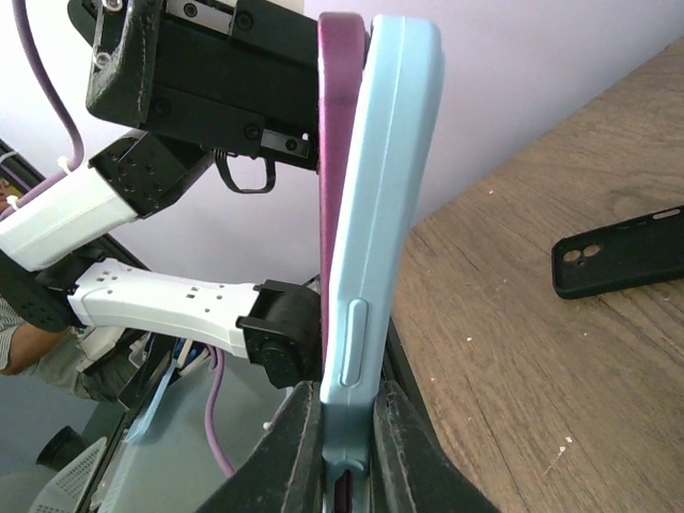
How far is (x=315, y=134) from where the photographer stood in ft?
0.704

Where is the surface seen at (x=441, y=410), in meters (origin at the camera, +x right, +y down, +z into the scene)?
(0.093, 0.141, 0.378)

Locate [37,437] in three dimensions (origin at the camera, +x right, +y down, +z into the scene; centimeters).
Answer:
(-200.6, 120.4, 274.1)

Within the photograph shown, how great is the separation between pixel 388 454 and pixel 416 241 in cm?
57.7

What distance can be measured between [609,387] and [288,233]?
1.705ft

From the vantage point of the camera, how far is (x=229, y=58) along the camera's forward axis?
0.608 ft

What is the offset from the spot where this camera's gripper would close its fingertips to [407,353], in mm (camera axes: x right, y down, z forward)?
(74, 73, 367)

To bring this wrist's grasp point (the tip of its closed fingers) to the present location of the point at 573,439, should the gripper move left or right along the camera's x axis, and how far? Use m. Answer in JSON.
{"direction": "right", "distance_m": 0.163}

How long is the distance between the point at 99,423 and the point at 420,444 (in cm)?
346.2

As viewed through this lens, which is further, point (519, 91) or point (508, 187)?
point (519, 91)

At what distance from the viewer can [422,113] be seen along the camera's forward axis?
64mm

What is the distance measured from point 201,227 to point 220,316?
33.0 cm

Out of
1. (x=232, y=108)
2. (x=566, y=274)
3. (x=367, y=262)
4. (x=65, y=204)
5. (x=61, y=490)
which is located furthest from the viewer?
(x=61, y=490)

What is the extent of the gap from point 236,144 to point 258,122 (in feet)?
0.047

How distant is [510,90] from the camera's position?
649 millimetres

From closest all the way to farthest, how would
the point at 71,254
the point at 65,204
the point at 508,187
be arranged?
the point at 65,204 < the point at 71,254 < the point at 508,187

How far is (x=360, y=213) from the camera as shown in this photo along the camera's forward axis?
0.223ft

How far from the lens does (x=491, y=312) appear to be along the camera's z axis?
42.8 centimetres

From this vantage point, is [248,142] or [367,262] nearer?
[367,262]

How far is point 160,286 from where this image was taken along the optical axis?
42.7cm

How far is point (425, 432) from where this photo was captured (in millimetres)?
68

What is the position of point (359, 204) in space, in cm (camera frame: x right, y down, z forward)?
(0.3, -0.8, 6.8)

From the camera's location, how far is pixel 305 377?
0.410 metres

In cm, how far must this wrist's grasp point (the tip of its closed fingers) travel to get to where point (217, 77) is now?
15.7

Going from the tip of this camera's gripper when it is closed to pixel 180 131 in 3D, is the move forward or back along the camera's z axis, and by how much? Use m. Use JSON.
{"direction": "forward", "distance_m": 0.089}

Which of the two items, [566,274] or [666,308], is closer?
[666,308]

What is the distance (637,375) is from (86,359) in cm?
139.2
